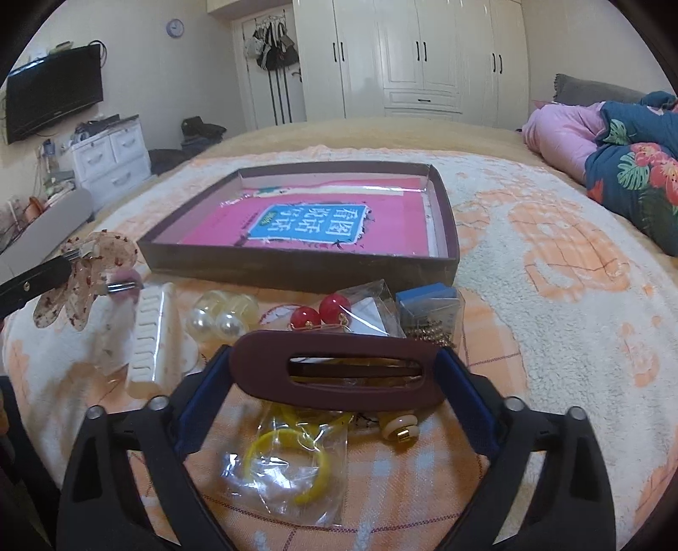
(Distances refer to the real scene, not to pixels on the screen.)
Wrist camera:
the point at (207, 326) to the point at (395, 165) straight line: 304 millimeters.
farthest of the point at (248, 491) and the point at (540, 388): The point at (540, 388).
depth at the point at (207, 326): 135 millimeters.
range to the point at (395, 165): 324 millimeters.
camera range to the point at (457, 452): 88 millimeters.
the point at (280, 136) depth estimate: 936 millimeters.
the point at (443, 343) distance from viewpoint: 123 millimeters.
